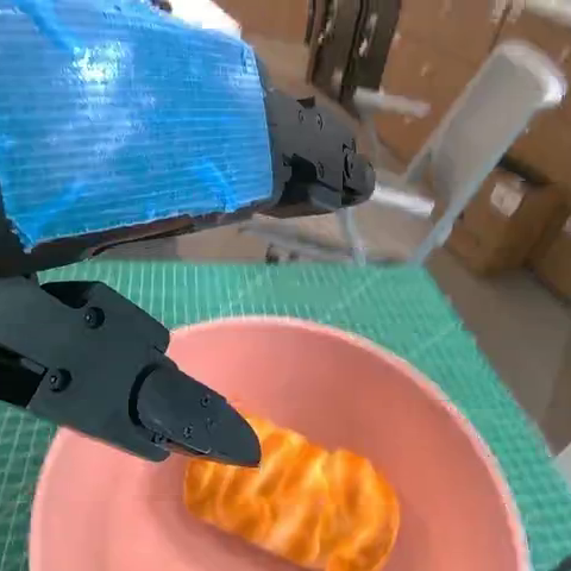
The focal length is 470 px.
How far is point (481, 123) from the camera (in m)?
0.971
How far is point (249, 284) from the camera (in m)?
0.441
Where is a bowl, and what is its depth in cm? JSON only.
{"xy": [439, 416], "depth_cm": 24.1}
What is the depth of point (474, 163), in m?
0.915
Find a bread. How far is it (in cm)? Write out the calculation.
Pixel: (296, 497)
Edge pixels: (193, 459), (396, 535)
Size in pixels = √((396 - 193)² + (535 - 459)²) = 217 px
True size ≈ 10.8 cm
Depth = focal length · true size / size in pixels = 470 · 10.8 / 217 = 23.4 cm
